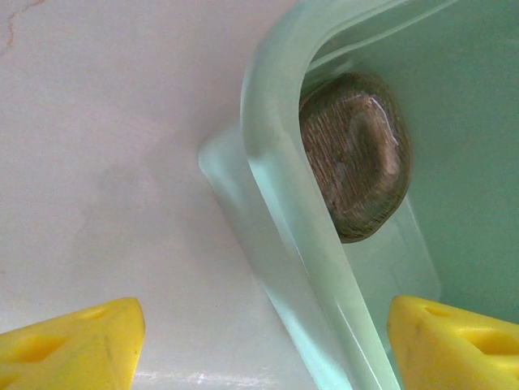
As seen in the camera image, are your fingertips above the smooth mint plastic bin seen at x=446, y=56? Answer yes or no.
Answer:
no
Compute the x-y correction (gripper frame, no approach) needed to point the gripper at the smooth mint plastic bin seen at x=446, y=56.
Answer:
right by 15.1 cm, up by 6.2 cm
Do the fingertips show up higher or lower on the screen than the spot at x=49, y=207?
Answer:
lower
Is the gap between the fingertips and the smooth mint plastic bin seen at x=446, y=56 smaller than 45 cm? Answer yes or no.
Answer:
yes
